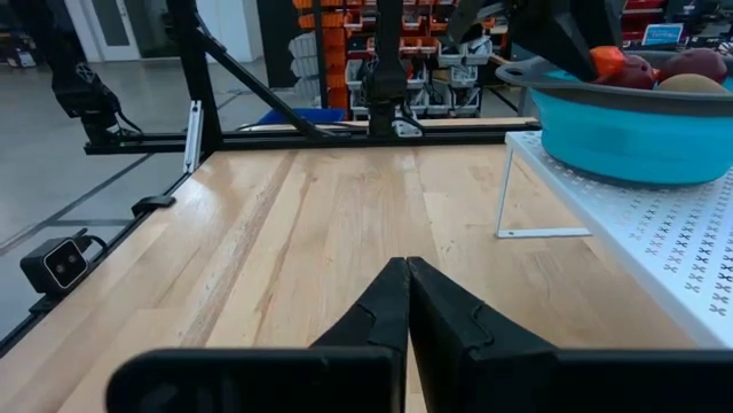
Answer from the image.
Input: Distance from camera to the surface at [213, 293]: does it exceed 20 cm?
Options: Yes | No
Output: Yes
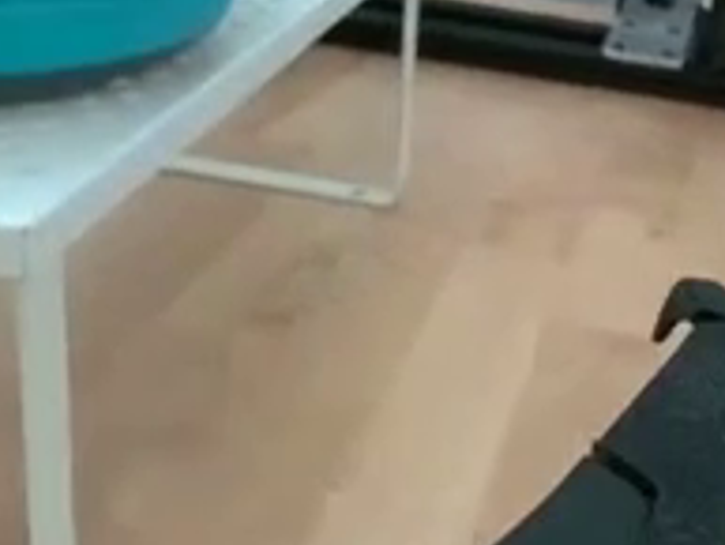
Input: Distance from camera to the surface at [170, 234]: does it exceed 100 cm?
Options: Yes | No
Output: No
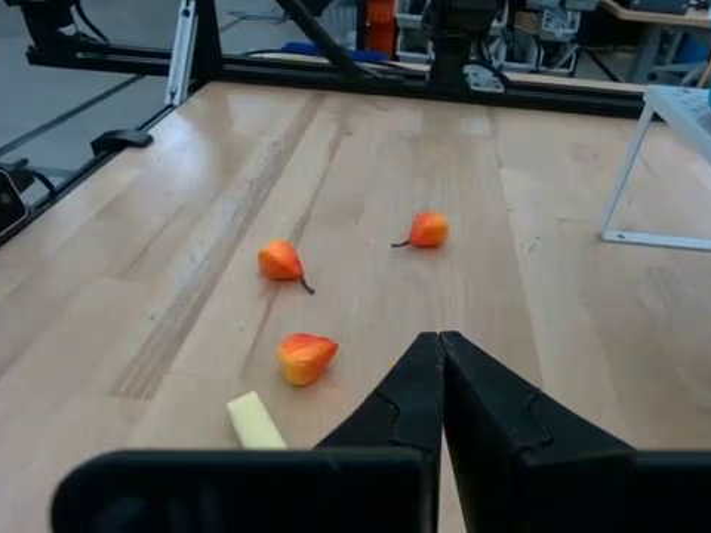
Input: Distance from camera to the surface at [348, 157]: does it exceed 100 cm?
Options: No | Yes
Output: No
